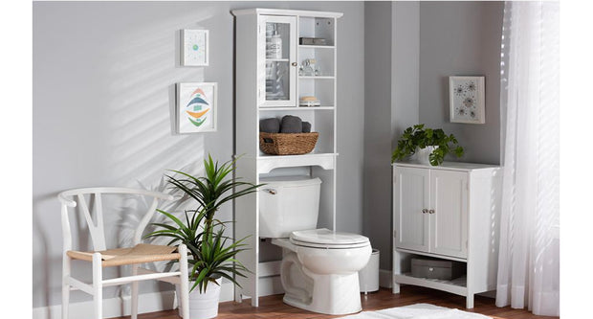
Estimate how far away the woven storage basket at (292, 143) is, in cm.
454.3
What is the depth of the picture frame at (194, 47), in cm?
431.2
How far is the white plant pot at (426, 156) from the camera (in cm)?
468.0
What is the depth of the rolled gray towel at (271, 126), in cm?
454.7
